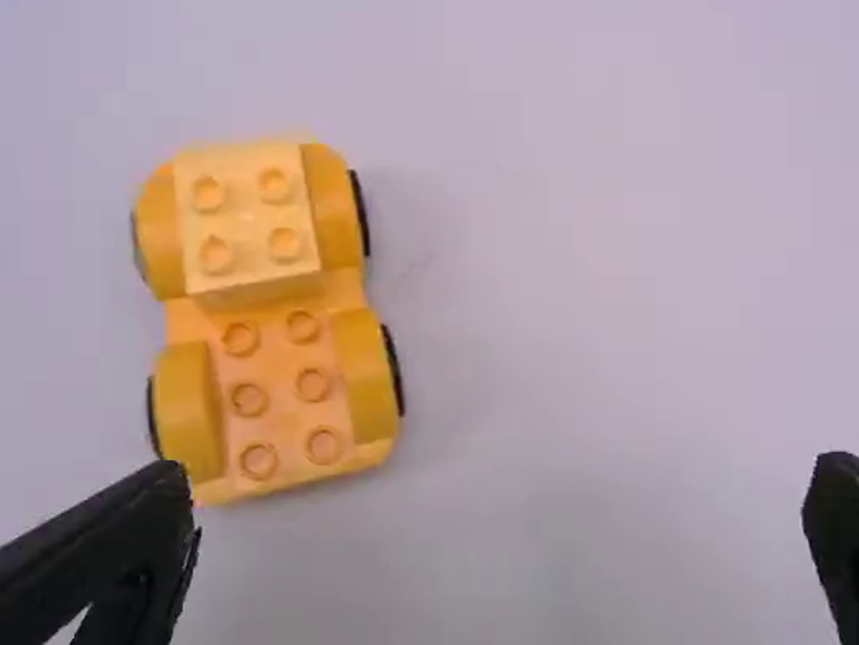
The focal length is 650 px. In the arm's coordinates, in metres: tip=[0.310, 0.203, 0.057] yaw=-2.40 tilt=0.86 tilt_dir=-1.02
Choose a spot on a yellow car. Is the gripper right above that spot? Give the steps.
Yellow car: pixel (274, 385)
Spot straight below the gripper: (435, 505)
Offset right in the picture ≈ -0.044 m
Offset up in the picture ≈ 0.028 m
Picture right, in the arm's axes = (cos(yaw), sin(yaw)) = (cos(-2.40), sin(-2.40)) = (-0.737, -0.675)
Picture up, in the arm's axes = (-sin(yaw), cos(yaw)) = (0.675, -0.737)
Move = offset right × picture right + offset up × picture up = -0.044 × (-0.737, -0.675) + 0.028 × (0.675, -0.737) = (0.051, 0.009) m
Target = tip + move = (0.310, 0.203) + (0.051, 0.009) = (0.361, 0.212) m
Distance to move = √(0.051² + 0.009²) = 0.052 m
Lined up (within 0.02 m)? 0.052 ≥ 0.02, so no
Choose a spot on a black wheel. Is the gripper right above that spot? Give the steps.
Black wheel: pixel (388, 340)
Spot straight below the gripper: (435, 505)
Offset right in the picture ≈ -0.016 m
Offset up in the picture ≈ 0.042 m
Picture right, in the arm's axes = (cos(yaw), sin(yaw)) = (cos(-2.40), sin(-2.40)) = (-0.737, -0.675)
Picture up, in the arm's axes = (-sin(yaw), cos(yaw)) = (0.675, -0.737)
Move = offset right × picture right + offset up × picture up = -0.016 × (-0.737, -0.675) + 0.042 × (0.675, -0.737) = (0.040, -0.020) m
Target = tip + move = (0.310, 0.203) + (0.040, -0.020) = (0.350, 0.183) m
Distance to move = √(0.040² + (-0.020)²) = 0.045 m
Lined up (within 0.02 m)? 0.045 ≥ 0.02, so no
